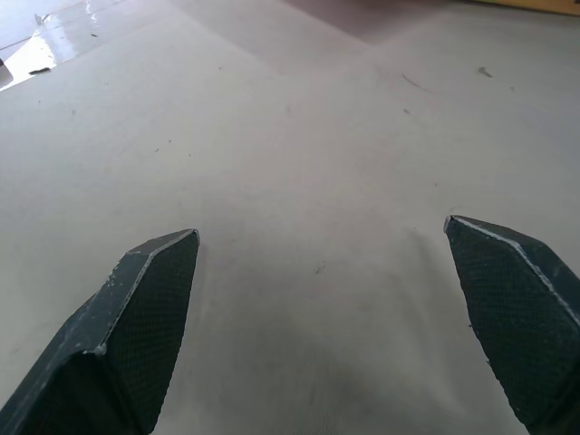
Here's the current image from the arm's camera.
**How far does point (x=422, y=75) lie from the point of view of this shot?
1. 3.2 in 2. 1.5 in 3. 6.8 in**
3

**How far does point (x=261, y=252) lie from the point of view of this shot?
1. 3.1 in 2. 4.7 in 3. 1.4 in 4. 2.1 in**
2

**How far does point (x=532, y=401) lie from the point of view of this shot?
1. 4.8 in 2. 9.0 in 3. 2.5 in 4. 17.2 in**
3

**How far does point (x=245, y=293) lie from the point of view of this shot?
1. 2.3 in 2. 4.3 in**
2

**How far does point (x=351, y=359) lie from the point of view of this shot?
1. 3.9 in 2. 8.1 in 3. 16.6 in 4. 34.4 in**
1

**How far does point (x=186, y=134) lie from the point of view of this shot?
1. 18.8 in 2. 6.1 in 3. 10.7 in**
2

